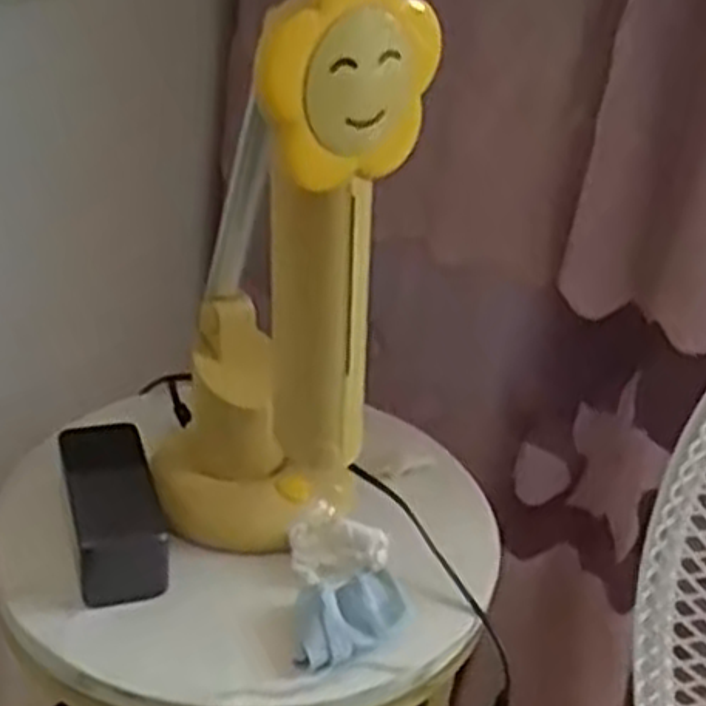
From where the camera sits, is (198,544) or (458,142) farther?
(458,142)

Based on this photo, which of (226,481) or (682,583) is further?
(226,481)

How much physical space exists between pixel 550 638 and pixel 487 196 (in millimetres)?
421

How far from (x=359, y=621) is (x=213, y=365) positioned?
0.605 ft

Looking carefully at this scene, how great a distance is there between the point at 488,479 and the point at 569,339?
148mm

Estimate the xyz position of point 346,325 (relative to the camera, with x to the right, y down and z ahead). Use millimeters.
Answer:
(-4, -16, 628)

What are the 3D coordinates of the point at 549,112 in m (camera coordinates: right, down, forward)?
(0.157, -0.193, 0.894)

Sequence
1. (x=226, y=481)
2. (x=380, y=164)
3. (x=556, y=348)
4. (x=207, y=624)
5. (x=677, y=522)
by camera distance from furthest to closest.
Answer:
(x=556, y=348), (x=226, y=481), (x=207, y=624), (x=380, y=164), (x=677, y=522)

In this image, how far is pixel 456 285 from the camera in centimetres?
94.8

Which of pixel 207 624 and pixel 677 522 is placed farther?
pixel 207 624

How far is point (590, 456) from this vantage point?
1000 millimetres

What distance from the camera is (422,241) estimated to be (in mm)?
964

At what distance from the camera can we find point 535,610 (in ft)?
3.363

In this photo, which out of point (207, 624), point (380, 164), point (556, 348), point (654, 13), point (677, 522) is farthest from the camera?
point (556, 348)

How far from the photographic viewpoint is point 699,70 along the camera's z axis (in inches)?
32.52

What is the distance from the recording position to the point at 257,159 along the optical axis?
2.065 ft

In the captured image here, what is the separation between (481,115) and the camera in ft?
2.925

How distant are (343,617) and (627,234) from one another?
16.85 inches

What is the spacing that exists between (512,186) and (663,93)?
139 mm

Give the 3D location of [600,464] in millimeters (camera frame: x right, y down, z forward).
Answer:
(226, 102, 1005)

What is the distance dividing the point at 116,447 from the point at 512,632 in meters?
0.481

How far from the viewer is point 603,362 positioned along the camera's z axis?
959 millimetres

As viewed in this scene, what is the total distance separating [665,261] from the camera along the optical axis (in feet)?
2.956
